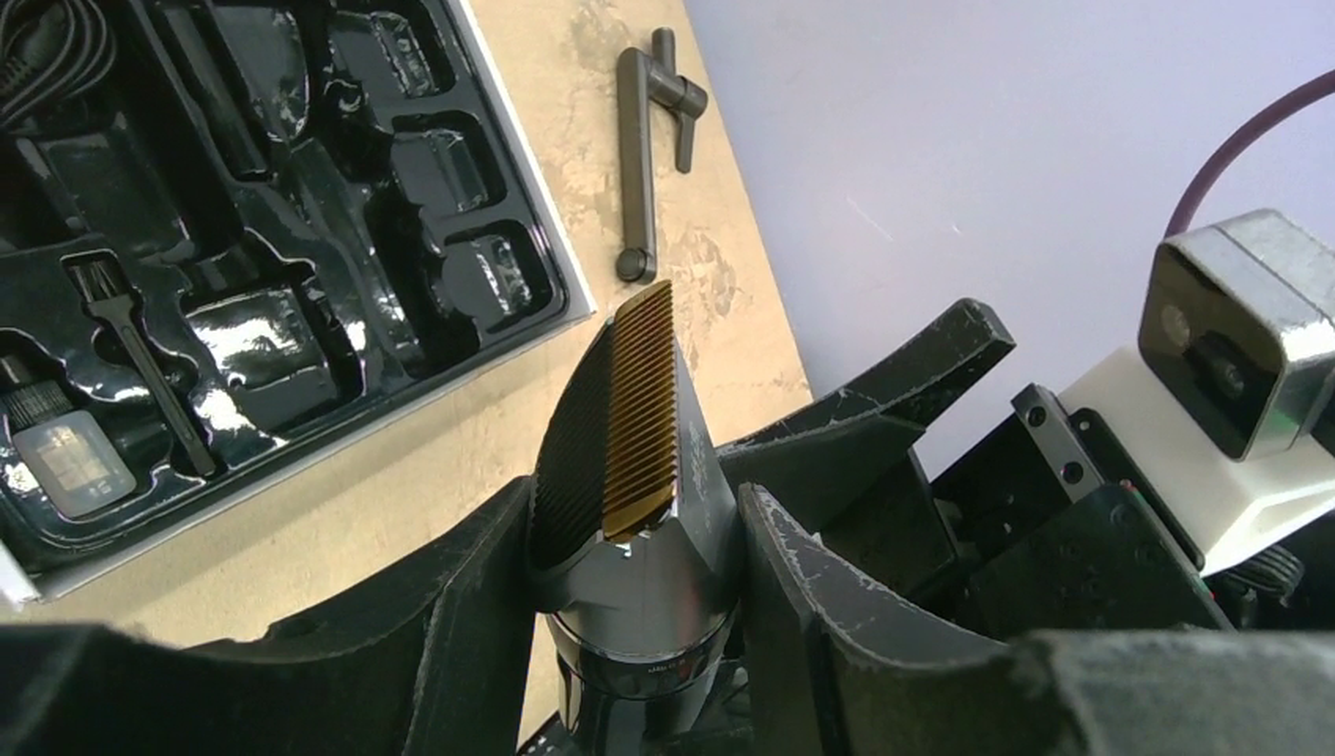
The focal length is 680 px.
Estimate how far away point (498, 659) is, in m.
0.104
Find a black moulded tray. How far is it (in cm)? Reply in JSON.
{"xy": [285, 172], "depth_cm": 28.2}
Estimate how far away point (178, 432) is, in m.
0.237
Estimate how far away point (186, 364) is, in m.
0.241
